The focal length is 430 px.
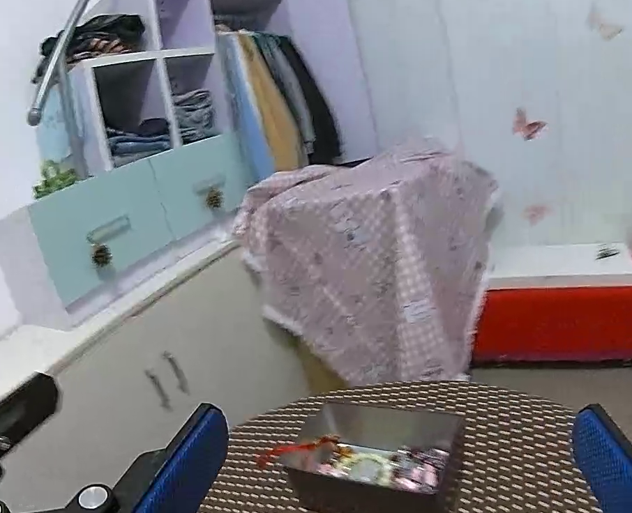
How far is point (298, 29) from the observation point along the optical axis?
5.229 ft

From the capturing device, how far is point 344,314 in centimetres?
118.8

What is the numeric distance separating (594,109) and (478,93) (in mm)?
447

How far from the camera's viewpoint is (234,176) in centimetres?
131.3

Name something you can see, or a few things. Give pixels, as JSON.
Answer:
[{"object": "red tassel", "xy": [280, 450]}, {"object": "box", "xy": [376, 479]}]

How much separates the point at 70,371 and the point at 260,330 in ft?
2.010

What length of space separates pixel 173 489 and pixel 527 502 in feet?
1.113

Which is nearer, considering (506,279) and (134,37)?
(134,37)

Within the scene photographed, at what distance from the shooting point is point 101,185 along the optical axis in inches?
36.52

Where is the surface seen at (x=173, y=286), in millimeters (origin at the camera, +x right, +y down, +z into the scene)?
(-347, 66, 1001)

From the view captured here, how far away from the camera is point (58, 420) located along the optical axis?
693mm

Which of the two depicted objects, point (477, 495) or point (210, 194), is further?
point (210, 194)

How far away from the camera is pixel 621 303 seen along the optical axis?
1.150 meters

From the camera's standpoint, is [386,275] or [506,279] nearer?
[386,275]

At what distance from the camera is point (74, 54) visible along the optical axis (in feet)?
2.952

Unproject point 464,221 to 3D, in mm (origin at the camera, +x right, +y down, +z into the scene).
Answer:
(478, -119, 1344)

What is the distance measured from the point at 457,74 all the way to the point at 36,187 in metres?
1.464

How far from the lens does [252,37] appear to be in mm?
1336
